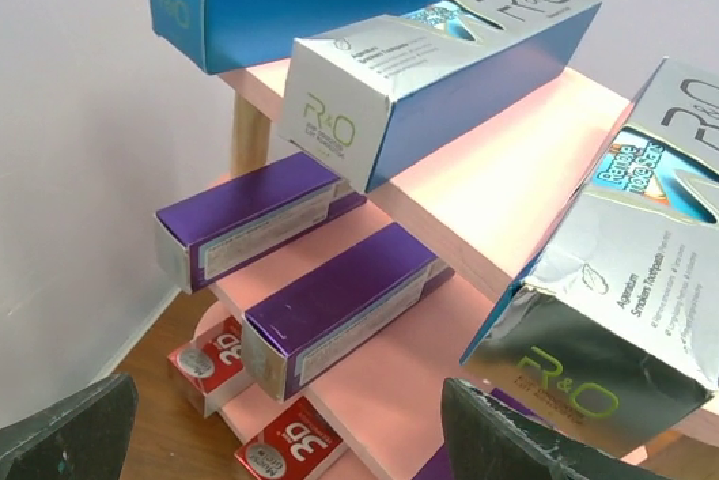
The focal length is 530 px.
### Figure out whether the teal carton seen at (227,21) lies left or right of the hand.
left

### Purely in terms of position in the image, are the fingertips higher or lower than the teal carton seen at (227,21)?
lower

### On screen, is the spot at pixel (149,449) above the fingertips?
no

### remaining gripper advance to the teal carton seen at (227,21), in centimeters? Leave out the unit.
16.1

